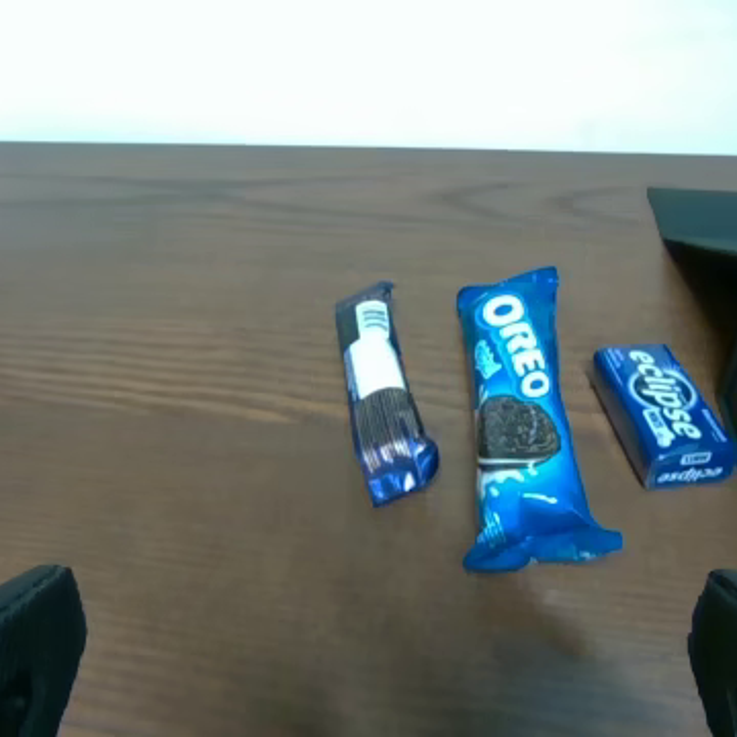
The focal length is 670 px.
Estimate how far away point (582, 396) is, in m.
0.345
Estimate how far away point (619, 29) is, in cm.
53.3
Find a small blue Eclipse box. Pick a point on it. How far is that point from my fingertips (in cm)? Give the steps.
Where the fingertips would meet: at (374, 605), depth ≈ 9.5 cm
Small blue Eclipse box: at (678, 447), depth ≈ 28.5 cm
Ahead = object depth - fingertip depth = 28.5 - 9.5 = 19.0 cm
Right of the fingertips ≈ 12.9 cm
Down from the fingertips ≈ 0.0 cm
Distance = sqrt(ahead^2 + right^2 + down^2) = sqrt(19.0^2 + 12.9^2 + 0.0^2) = 23.0 cm
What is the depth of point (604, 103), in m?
0.570
